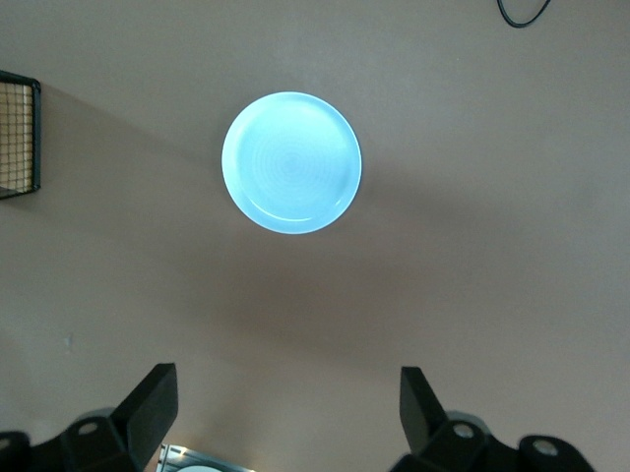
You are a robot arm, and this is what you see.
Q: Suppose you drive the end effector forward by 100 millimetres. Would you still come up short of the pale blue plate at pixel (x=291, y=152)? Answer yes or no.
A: Yes.
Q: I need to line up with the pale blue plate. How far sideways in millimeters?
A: 20 millimetres to the left.
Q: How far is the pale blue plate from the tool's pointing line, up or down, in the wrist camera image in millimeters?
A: 132 millimetres up.
